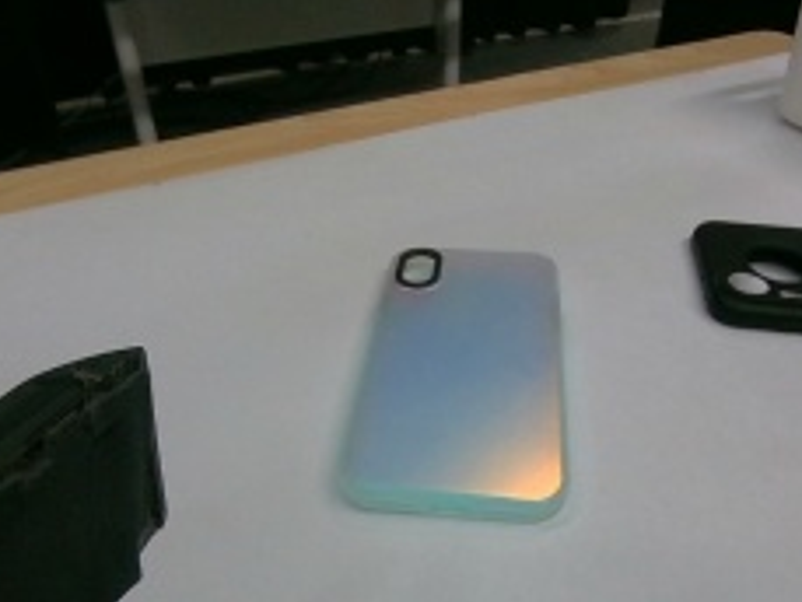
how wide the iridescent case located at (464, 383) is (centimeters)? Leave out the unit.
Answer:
7.4
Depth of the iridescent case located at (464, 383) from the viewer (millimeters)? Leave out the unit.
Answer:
278
